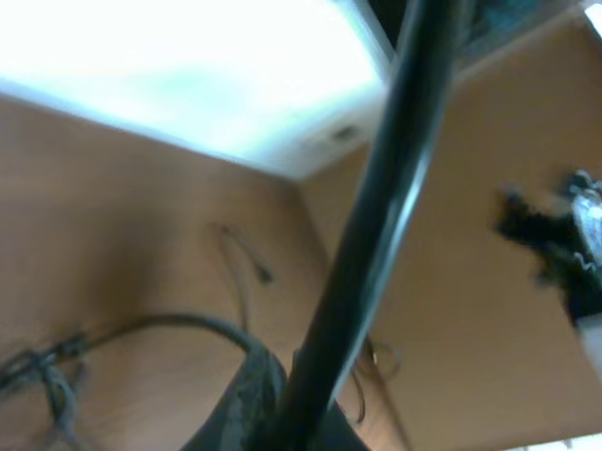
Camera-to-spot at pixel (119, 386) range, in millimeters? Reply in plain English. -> 435 millimeters.
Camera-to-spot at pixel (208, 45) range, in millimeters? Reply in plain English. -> 554 millimeters.
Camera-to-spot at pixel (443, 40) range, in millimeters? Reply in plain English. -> 59 millimeters.
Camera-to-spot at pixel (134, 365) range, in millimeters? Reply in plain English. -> 462 millimeters.
